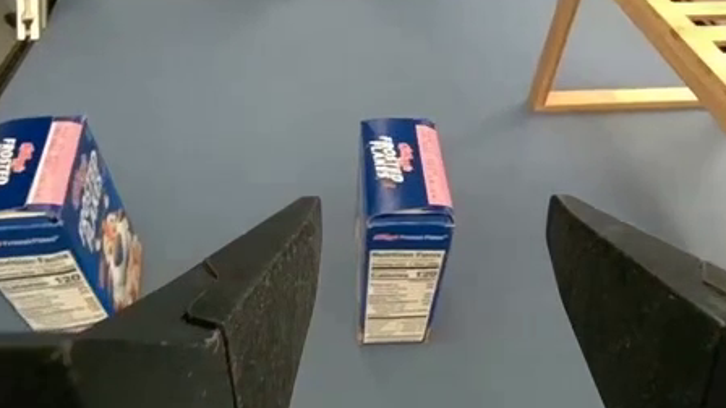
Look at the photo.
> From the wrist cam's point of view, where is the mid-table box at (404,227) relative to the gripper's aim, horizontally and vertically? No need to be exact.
Left 7 millimeters, down 70 millimeters
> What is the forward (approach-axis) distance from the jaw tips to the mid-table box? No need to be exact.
About 117 millimeters
